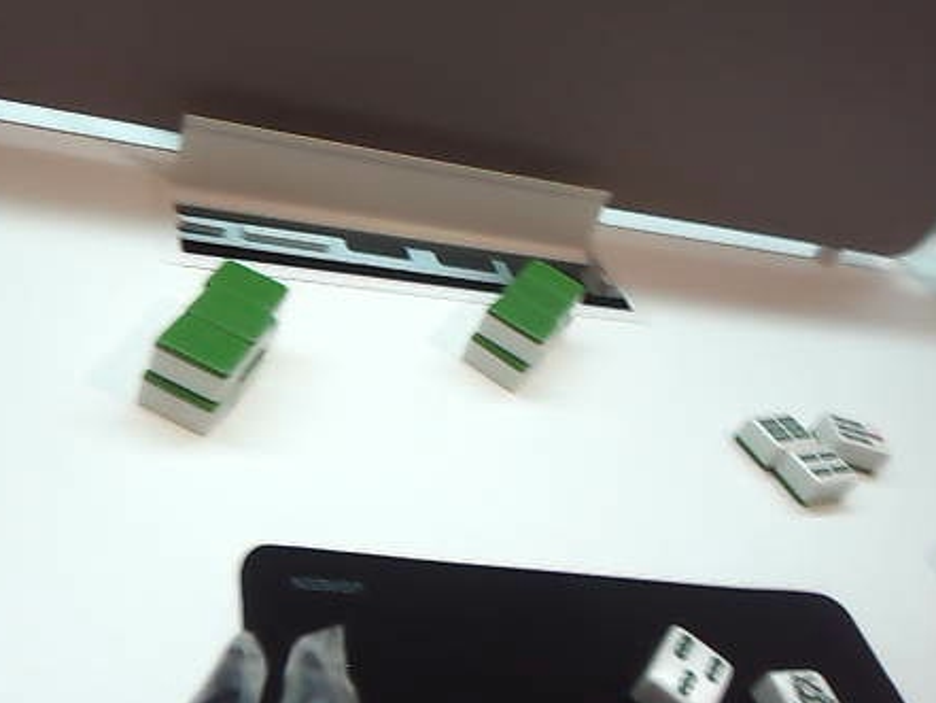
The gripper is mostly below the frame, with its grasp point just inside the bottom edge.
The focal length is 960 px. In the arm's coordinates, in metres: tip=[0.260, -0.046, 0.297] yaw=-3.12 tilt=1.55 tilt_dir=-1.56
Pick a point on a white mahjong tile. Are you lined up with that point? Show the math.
White mahjong tile: pixel (682, 682)
Where the gripper would land, going straight down: below the picture
Gap right in the picture ~ 0.230 m
Gap up in the picture ~ 0.241 m
Picture right, in the arm's axes = (cos(yaw), sin(yaw)) = (cos(-3.12), sin(-3.12)) = (-1.000, -0.022)
Picture up, in the arm's axes = (-sin(yaw), cos(yaw)) = (0.022, -1.000)
Move = gap right * picture right + gap up * picture up = 0.230 * (-1.000, -0.022) + 0.241 * (0.022, -1.000) = (-0.225, -0.246) m
Target = tip + move = (0.260, -0.046) + (-0.225, -0.246) = (0.035, -0.292) m
Length of the move = sqrt((-0.225)**2 + (-0.246)**2) = 0.333 m
Lined up (within 0.02 m)? 0.333 >= 0.02, so no
